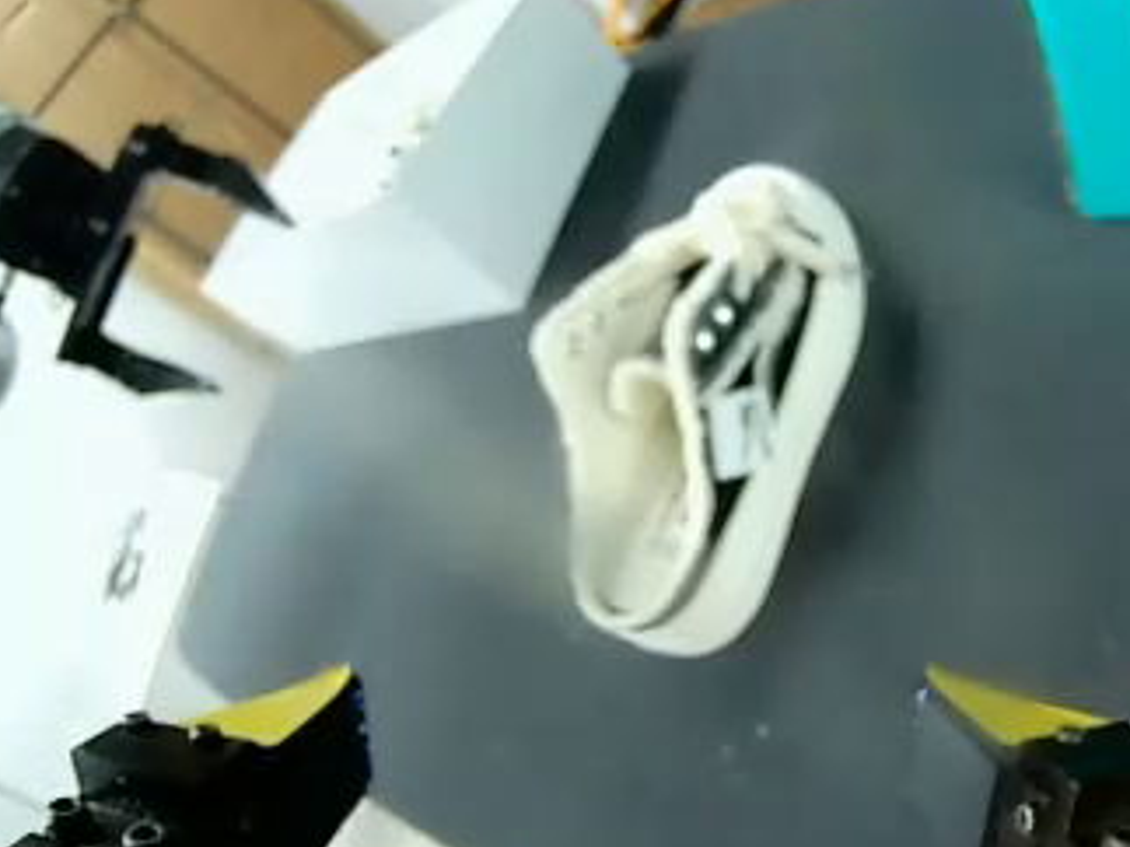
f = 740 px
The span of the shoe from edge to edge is 13.7 cm.
